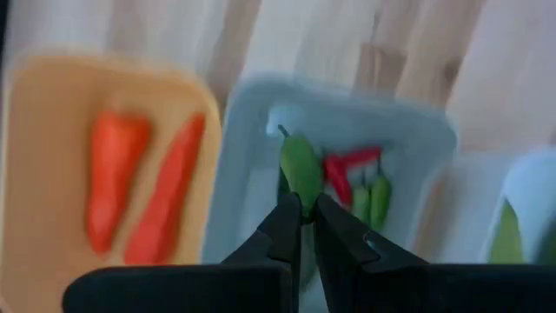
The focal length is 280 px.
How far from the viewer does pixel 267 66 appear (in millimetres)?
245

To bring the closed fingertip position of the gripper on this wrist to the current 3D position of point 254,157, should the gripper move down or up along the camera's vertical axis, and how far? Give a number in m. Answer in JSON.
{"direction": "up", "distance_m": 0.021}

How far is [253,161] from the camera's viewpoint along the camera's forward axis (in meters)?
0.254

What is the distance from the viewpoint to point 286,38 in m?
0.241

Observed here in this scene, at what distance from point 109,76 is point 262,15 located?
5.27 inches

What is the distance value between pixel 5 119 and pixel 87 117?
56 millimetres

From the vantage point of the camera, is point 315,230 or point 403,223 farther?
point 403,223

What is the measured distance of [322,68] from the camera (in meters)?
0.241

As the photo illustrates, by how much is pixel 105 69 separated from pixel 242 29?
0.113 meters

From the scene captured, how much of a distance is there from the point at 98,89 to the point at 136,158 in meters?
0.064

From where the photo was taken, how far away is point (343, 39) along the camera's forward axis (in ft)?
0.778

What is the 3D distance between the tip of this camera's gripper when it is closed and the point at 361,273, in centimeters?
5.5

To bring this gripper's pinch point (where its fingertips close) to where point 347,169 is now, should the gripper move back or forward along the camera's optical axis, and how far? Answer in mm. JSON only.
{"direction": "forward", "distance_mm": 125}

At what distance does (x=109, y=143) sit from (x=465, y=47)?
30.1 centimetres

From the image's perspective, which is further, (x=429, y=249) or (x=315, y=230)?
(x=429, y=249)

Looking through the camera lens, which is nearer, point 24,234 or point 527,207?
point 24,234

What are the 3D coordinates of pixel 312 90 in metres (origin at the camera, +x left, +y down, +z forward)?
(-0.027, -0.059, 0.244)

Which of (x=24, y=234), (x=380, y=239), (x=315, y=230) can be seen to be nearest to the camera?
(x=380, y=239)

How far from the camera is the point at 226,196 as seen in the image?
7.89 inches

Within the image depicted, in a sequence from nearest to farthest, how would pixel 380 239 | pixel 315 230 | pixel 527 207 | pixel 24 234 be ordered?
pixel 380 239 → pixel 315 230 → pixel 24 234 → pixel 527 207

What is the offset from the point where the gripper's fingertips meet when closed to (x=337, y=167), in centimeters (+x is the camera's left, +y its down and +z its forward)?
(-3.5, -1.3, 11.6)

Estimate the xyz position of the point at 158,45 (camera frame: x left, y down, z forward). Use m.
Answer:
(0.110, -0.102, 0.252)

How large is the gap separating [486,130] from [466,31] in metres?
0.084

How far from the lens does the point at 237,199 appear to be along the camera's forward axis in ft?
0.829

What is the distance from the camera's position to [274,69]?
0.804 ft

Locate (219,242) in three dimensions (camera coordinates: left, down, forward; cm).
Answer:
(4.6, 6.2, 21.0)

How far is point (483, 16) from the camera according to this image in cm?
22.5
